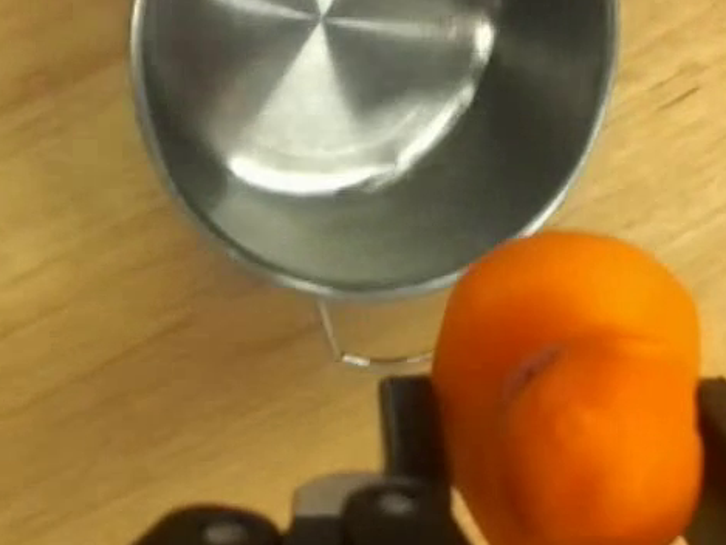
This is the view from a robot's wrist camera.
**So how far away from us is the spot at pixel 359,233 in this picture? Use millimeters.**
268 millimeters

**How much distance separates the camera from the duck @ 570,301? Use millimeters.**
155 millimeters

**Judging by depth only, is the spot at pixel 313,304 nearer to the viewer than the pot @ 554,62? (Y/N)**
N

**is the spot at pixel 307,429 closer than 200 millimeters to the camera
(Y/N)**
N

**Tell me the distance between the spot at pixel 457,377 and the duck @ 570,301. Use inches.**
0.7 inches

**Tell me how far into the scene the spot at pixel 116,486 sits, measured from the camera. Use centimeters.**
31.2 centimeters

